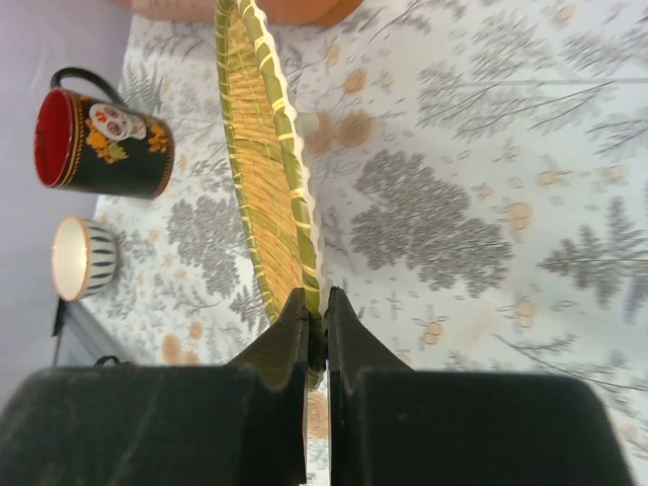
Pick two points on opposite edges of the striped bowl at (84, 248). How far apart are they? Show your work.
True size ~ 10.0 cm
Edge pixels: (84, 219), (84, 297)
Size in the image = 297 - 219 = 78 px
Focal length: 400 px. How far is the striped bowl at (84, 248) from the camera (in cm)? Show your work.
Depth = focal length * true size / size in the image = 400 * 10.0 / 78 = 51.3 cm
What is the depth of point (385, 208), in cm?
30.1
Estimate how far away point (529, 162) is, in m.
0.242
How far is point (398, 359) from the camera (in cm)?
8.2
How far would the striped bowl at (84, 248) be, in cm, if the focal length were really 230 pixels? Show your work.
Depth = focal length * true size / size in the image = 230 * 10.0 / 78 = 29.5 cm
